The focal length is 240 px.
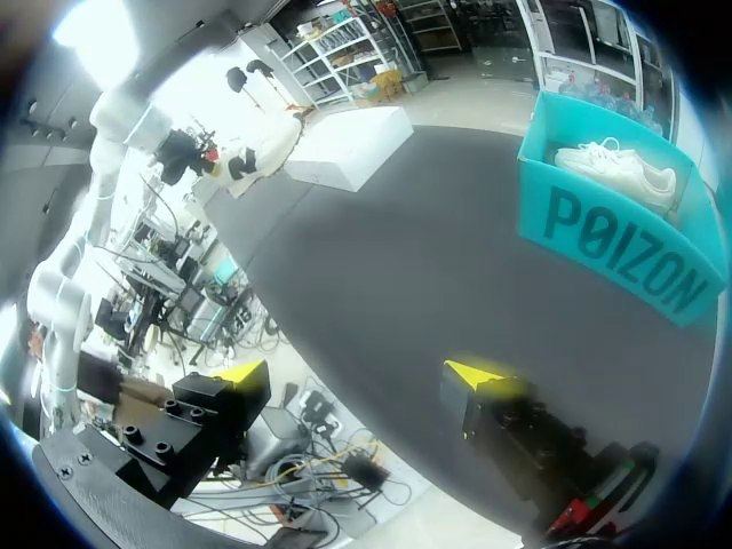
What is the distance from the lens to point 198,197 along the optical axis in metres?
1.920

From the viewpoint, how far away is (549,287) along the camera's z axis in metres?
0.279

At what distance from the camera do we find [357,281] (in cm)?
45.8

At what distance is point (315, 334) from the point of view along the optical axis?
44.7 cm

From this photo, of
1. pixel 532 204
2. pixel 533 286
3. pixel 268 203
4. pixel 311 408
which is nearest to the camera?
pixel 532 204

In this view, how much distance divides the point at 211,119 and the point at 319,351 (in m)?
4.673

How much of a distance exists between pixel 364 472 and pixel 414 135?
1.270 meters

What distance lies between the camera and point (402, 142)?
0.618 meters

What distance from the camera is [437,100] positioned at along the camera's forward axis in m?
2.186

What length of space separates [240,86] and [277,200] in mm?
4178

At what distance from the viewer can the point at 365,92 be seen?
95.88 inches

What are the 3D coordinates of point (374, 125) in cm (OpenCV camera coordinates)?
(4.5, -40.9, 55.6)

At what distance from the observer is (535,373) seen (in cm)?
24.0

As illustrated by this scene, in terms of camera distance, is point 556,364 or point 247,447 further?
point 247,447

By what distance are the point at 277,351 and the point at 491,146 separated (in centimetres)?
156.8

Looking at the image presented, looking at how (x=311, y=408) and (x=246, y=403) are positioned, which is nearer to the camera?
(x=246, y=403)

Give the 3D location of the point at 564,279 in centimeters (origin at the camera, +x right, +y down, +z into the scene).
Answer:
(31.6, 0.3, 26.9)
